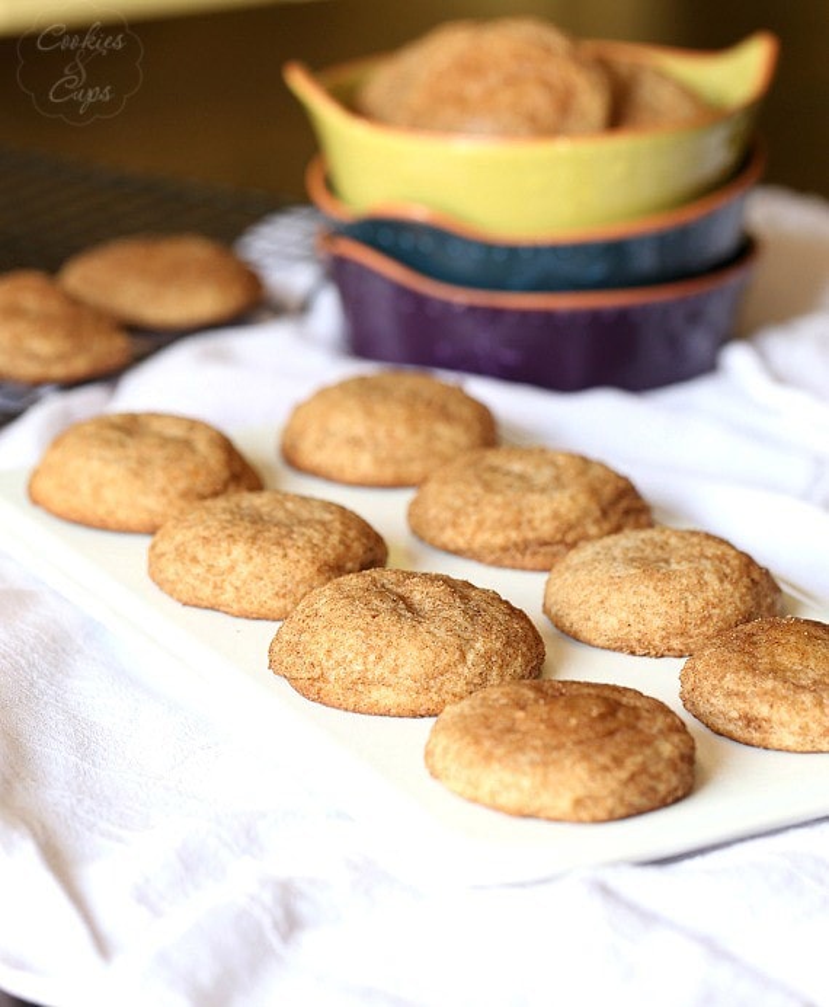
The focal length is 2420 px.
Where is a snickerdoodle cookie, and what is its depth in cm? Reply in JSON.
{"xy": [403, 643], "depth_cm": 64.4}
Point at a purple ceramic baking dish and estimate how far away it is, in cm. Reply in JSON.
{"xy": [538, 323], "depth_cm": 85.9}
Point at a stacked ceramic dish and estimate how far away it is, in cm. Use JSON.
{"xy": [543, 233], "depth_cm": 84.8}
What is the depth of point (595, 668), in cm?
66.6
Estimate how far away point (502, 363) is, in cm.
87.2
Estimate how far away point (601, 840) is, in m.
0.595
